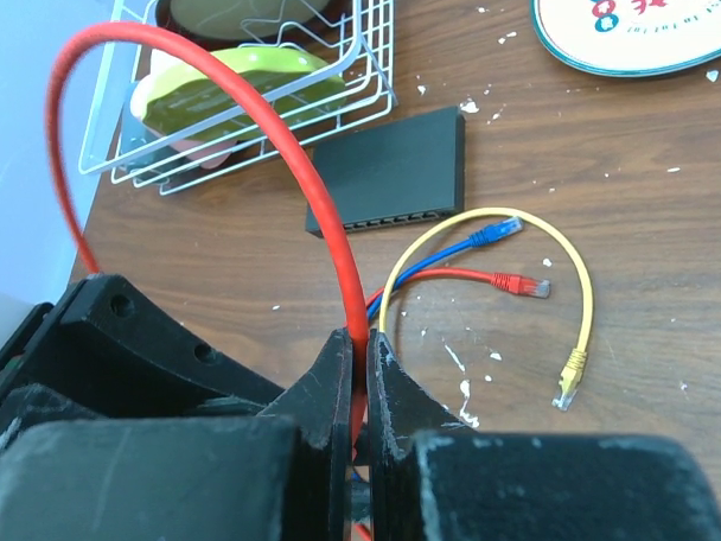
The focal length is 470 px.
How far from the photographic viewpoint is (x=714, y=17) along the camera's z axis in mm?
338

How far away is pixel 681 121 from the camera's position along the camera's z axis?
13.46 inches

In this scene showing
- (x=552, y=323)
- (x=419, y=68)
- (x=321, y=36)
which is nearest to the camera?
(x=552, y=323)

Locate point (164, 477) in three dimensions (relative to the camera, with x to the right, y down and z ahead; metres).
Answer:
(-0.013, 0.014, 0.032)

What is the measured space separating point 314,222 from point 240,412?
0.325 meters

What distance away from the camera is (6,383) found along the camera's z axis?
0.414 ft

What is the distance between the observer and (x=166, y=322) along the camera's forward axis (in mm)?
160

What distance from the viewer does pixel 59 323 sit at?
0.470ft

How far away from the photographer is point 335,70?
391 mm

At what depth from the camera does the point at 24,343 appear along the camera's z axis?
0.144m

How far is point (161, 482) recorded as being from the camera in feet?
0.103

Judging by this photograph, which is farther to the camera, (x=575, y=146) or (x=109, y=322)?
(x=575, y=146)

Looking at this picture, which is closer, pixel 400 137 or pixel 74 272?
pixel 400 137

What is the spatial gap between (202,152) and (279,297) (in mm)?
193

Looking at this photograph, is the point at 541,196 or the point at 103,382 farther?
the point at 541,196

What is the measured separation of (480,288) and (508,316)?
33 millimetres

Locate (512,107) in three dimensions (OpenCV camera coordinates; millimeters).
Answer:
(137, -146, 418)

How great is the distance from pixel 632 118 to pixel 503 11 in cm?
17.7

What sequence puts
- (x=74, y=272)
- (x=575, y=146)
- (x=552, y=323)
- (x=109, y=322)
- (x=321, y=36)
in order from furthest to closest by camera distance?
(x=74, y=272)
(x=321, y=36)
(x=575, y=146)
(x=552, y=323)
(x=109, y=322)

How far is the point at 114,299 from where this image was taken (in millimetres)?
152

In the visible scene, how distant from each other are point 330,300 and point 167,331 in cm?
30.8

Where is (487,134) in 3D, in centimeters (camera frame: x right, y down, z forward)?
(11.6, -12.3, 42.3)

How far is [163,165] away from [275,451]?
59.9cm
